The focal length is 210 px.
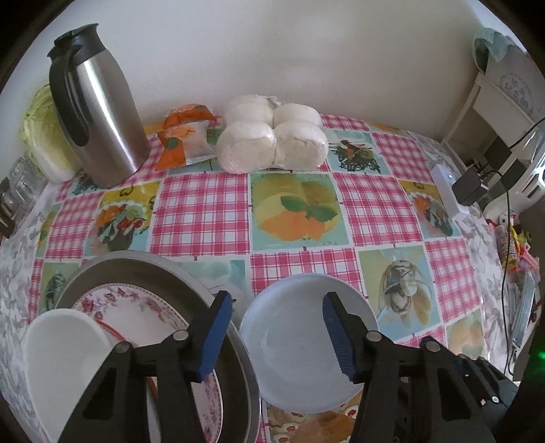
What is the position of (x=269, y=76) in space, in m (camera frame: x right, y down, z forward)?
(-0.013, -0.322, 0.321)

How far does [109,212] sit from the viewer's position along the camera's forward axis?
0.236 meters

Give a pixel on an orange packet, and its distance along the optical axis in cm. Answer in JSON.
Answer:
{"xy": [184, 136], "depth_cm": 25.2}

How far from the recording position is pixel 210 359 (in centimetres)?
7.5

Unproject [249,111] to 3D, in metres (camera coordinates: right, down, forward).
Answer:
(-0.035, -0.171, 0.241)

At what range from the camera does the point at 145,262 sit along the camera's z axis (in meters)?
0.157

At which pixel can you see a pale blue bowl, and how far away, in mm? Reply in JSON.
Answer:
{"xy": [300, 341], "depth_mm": 167}

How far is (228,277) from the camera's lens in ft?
0.709

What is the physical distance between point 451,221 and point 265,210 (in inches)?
13.13

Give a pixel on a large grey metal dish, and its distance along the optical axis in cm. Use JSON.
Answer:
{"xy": [136, 269], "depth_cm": 15.4}

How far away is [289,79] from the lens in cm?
33.0

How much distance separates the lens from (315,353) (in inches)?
6.41

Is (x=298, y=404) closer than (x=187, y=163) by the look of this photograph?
Yes

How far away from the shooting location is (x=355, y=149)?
0.332 m

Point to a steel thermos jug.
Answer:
(95,109)

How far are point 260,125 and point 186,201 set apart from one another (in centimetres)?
13.5

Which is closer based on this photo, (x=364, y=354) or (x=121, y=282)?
(x=364, y=354)

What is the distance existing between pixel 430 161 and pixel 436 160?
0.117ft

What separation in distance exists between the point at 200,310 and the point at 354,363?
0.118 metres

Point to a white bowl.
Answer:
(65, 358)

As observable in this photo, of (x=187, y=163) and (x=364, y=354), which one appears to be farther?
(x=187, y=163)

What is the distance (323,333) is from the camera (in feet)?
0.562

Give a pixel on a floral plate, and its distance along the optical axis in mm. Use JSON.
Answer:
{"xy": [133, 307], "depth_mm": 153}
